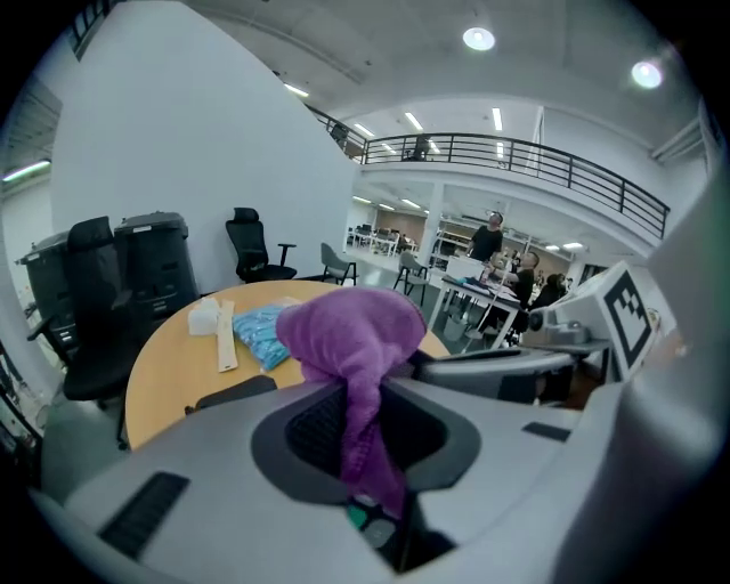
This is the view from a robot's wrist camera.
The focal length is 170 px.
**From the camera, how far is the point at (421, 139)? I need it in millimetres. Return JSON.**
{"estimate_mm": 3180}

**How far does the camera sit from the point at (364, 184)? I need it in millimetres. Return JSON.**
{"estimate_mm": 4583}

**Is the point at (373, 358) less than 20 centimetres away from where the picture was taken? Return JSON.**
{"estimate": true}

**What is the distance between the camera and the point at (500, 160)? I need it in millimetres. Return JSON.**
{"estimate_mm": 2346}

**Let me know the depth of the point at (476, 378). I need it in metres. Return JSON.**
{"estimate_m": 0.081}

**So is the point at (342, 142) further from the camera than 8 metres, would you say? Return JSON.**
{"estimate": false}

